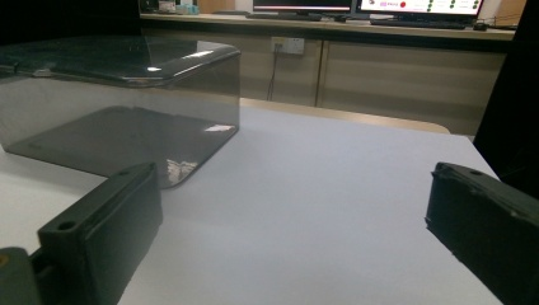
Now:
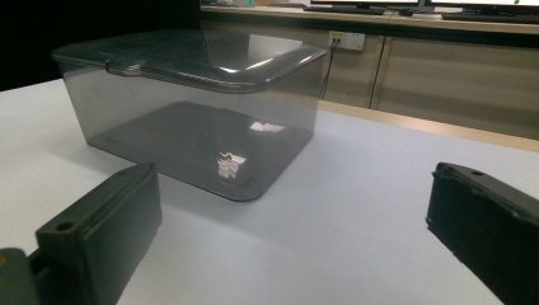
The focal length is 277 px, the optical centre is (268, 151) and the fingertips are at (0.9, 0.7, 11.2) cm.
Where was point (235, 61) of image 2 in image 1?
[146, 60]
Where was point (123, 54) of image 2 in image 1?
[33, 57]
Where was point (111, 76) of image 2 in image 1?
[22, 80]
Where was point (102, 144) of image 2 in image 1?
[23, 150]
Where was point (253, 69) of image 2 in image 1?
[162, 65]
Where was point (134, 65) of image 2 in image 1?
[44, 67]
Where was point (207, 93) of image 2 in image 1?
[116, 90]
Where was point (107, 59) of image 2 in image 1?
[16, 62]
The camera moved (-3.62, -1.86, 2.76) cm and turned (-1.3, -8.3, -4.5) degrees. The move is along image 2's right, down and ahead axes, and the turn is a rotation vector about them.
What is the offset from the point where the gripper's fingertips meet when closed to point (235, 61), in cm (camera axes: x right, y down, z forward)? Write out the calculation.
Same point in image 1: (146, 60)
Lens distortion: small
Without the rotation = (146, 60) rotated by (1.3, 8.3, 4.5) degrees = (198, 50)
Disparity in x = 198 - 235 = -37 px
Pixels from centre = 198 - 268 = -70 px
Depth = (focal length · move right - pixels from centre · move ahead) / disparity = (277 · (-3.62) - (-70) · 2.76) / (-37) = (-1002.74 - (-193.2)) / (-37) = -809.54 / (-37) = 21.9 cm
Right of the camera = (x - centre x) · depth / focal length = (235 - 268) · 21.9 / 277 = -2.6 cm
Down from the camera = (y - centre y) · depth / focal length = (61 - 151) · 21.9 / 277 = -7.1 cm
Offset = (right, down, depth) - fingertips = (-2.6, -7.1, 21.9) - (0.9, 0.7, 11.2) = (-3.5, -7.8, 10.7) cm
Between the fingers? no
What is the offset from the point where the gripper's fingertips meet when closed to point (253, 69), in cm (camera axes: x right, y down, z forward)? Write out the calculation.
Same point in image 1: (162, 65)
Lens distortion: small
Without the rotation = (162, 65) rotated by (1.3, 8.3, 4.5) degrees = (212, 56)
Disparity in x = 212 - 253 = -41 px
Pixels from centre = 212 - 268 = -56 px
Depth = (focal length · move right - pixels from centre · move ahead) / disparity = (277 · (-3.62) - (-56) · 2.76) / (-41) = (-1002.74 - (-154.56)) / (-41) = -848.18 / (-41) = 20.7 cm
Right of the camera = (x - centre x) · depth / focal length = (253 - 268) · 20.7 / 277 = -1.1 cm
Down from the camera = (y - centre y) · depth / focal length = (69 - 151) · 20.7 / 277 = -6.1 cm
Offset = (right, down, depth) - fingertips = (-1.1, -6.1, 20.7) - (0.9, 0.7, 11.2) = (-2.0, -6.8, 9.5) cm
Between the fingers? no
